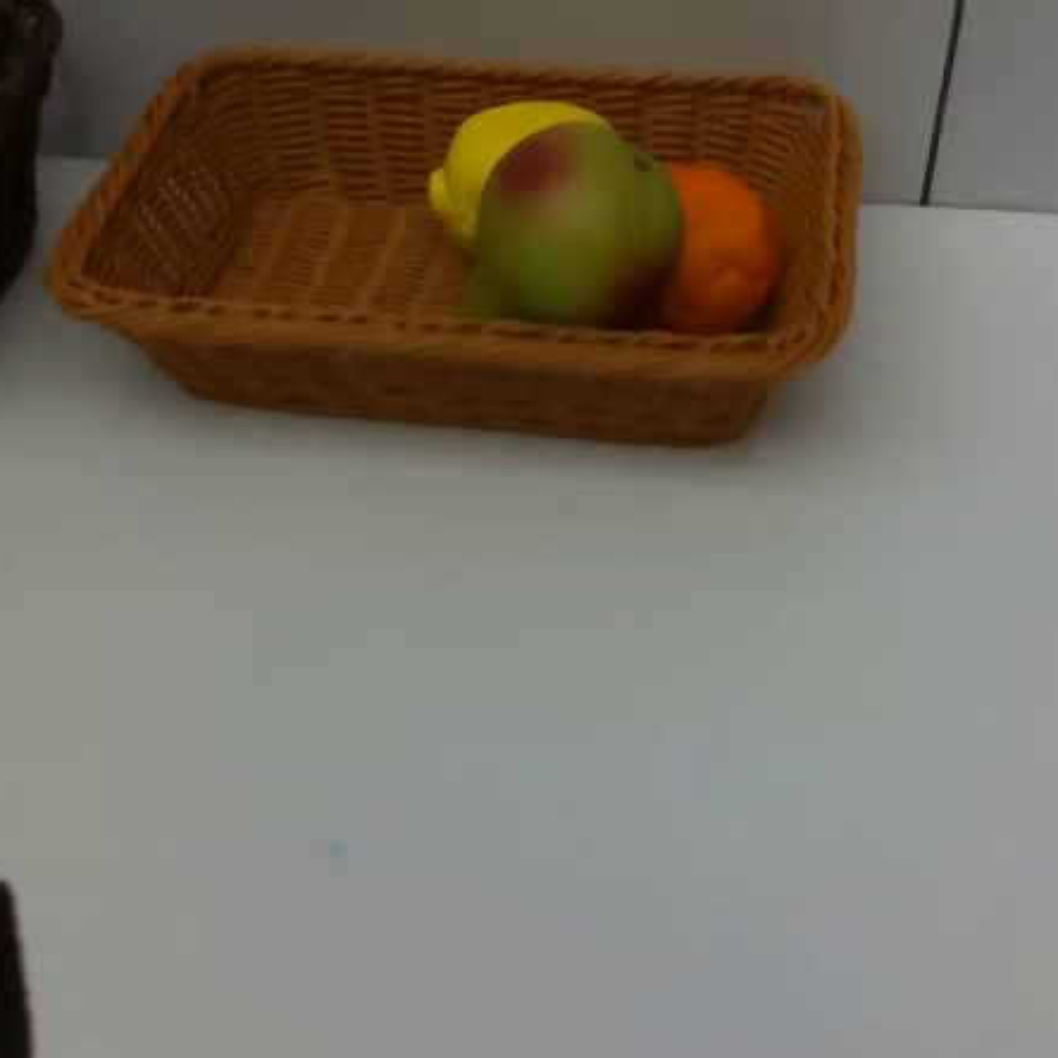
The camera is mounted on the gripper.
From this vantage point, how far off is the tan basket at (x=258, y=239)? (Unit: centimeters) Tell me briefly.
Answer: In camera coordinates, the tan basket at (x=258, y=239) has a depth of 66.3 centimeters.
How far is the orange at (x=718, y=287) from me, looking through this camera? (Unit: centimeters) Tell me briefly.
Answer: The z-distance from the camera to the orange at (x=718, y=287) is 56.4 centimeters.
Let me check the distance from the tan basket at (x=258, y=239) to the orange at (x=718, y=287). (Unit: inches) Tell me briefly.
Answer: The tan basket at (x=258, y=239) and the orange at (x=718, y=287) sit about 8.9 inches from each other.
